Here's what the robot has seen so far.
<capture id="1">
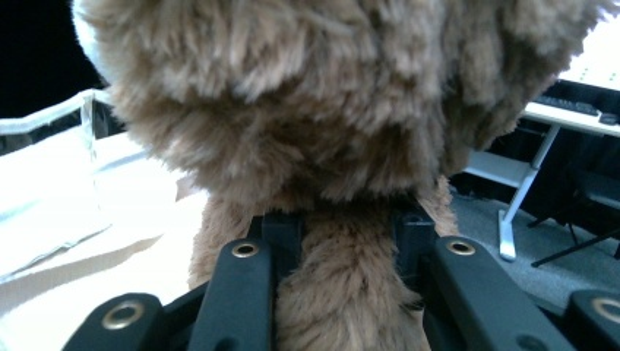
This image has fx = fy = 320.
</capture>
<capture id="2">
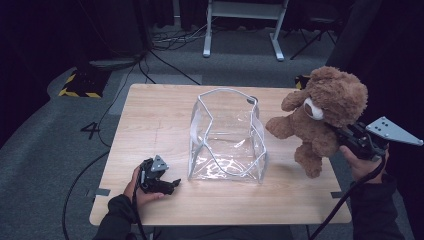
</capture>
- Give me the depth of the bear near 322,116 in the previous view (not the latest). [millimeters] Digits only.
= 60
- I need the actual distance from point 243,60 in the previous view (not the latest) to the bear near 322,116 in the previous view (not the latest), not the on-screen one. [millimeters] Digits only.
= 17
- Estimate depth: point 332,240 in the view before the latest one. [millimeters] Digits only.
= 79
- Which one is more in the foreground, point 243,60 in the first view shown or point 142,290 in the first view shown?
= point 243,60 in the first view shown
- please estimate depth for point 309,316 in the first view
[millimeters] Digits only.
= 71
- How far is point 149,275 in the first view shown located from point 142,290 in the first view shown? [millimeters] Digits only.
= 23
